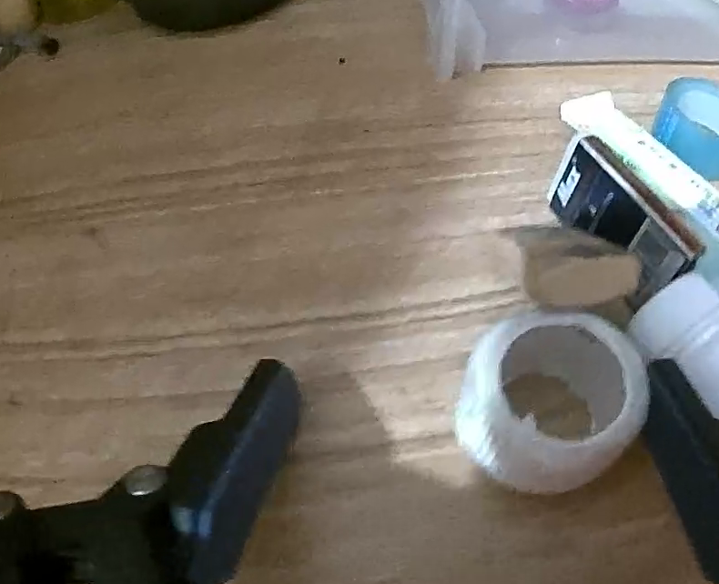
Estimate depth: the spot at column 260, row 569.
Roughly 11.0 centimeters from the viewpoint.
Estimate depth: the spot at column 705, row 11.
Roughly 17.7 centimeters from the viewpoint.
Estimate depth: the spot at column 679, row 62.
Roughly 20.4 centimeters from the viewpoint.
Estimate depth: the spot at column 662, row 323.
Roughly 11.1 centimeters from the viewpoint.
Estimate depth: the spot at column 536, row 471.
Roughly 9.7 centimeters from the viewpoint.
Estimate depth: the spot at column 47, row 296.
Roughly 15.1 centimeters from the viewpoint.
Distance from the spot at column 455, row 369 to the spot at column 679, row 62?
Somewhere around 18.3 centimeters.
